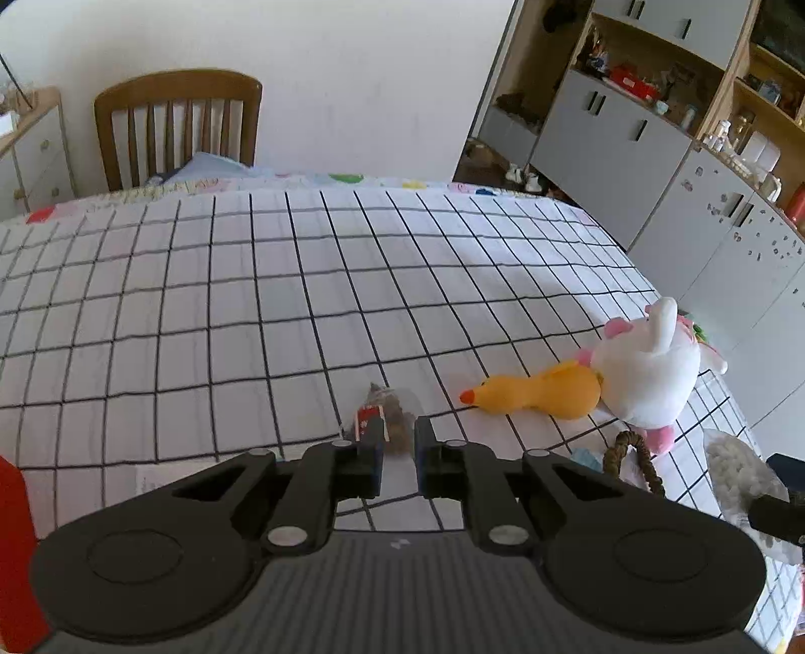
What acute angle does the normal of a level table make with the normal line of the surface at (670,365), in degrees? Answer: 49
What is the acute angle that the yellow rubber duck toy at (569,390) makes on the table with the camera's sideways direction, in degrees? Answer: 2
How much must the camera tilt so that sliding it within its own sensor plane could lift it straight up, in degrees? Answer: 47
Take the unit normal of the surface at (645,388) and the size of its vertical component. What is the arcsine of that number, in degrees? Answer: 18
